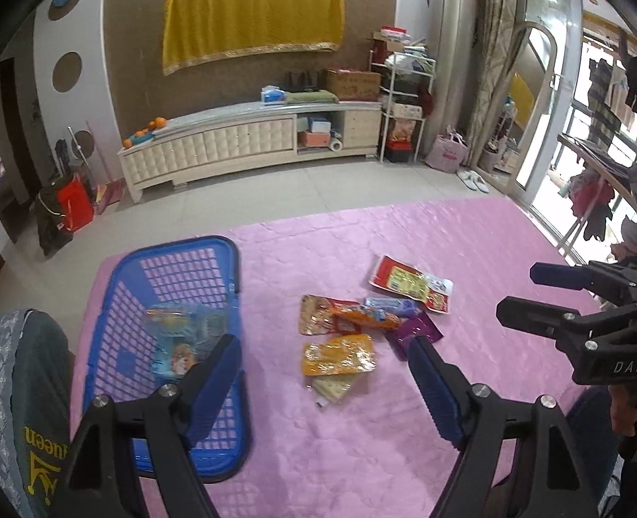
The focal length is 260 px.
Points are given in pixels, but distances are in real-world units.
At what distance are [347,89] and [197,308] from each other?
1.342 metres

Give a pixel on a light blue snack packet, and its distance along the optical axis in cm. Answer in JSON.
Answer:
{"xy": [179, 343], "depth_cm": 24.7}

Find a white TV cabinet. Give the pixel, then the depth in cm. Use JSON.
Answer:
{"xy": [251, 139], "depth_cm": 116.8}

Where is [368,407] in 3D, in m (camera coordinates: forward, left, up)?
(0.243, -0.054, -0.160)

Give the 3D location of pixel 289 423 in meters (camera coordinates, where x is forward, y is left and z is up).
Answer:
(0.230, 0.031, -0.172)

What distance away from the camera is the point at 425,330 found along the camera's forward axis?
300 millimetres

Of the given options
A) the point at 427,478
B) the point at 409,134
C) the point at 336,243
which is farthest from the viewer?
the point at 409,134

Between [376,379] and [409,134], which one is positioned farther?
[409,134]

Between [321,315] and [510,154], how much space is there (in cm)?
259.6

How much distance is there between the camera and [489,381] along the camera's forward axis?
9.75 inches

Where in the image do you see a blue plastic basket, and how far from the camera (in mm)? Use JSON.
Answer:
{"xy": [234, 262], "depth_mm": 236}

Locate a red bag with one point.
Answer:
[76, 206]

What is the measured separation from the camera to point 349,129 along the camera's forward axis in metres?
1.277

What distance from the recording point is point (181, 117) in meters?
1.131

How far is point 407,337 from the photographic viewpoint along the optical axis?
0.293 m

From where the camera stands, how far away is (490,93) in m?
1.092

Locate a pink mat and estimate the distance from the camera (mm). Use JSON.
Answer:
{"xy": [445, 246], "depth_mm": 414}

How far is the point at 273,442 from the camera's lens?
0.704 ft

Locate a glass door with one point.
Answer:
[561, 117]

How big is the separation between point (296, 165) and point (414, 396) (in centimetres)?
131.5

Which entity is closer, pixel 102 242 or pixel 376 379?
pixel 376 379

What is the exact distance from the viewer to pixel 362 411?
0.240 metres

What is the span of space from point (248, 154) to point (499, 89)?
162.0 centimetres
